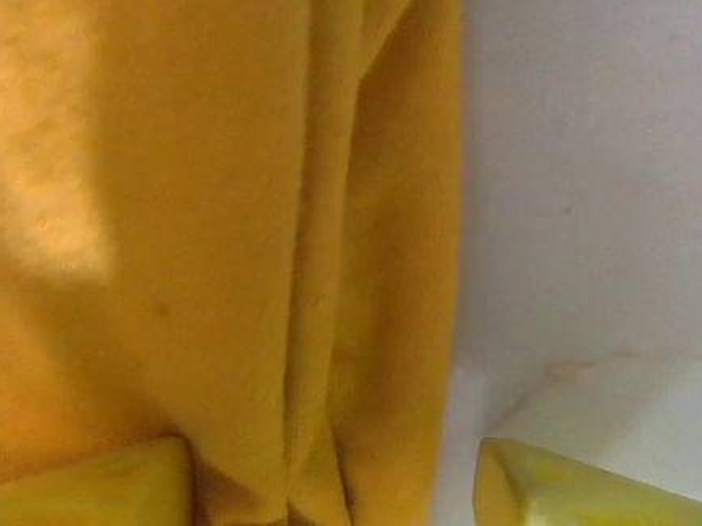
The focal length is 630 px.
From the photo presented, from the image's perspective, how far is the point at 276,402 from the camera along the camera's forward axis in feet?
0.28

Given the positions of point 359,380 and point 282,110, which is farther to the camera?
point 359,380

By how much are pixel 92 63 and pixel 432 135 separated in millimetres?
44

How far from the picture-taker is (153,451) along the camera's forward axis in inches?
3.31

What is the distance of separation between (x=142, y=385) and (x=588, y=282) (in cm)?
6.3

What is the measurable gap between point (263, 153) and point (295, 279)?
0.67 inches

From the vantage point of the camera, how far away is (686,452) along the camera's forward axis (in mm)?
91

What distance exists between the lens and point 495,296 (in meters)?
0.09

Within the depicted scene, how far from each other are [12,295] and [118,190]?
0.084 ft

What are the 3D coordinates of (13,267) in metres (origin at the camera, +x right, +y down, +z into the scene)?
(-0.049, 0.001, 0.089)

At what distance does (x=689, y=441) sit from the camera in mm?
90

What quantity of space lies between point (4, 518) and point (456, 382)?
60 millimetres

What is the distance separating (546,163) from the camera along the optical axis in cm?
7.7

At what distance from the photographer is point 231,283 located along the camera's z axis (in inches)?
3.17

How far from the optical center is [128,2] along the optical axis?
73 millimetres

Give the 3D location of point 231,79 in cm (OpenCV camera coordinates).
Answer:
(-1.4, -2.1, 7.3)

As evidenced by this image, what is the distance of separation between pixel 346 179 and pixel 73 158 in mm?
37

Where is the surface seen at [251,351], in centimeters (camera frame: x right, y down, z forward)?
(-1.3, 1.1, 8.2)

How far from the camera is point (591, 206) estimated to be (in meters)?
0.08
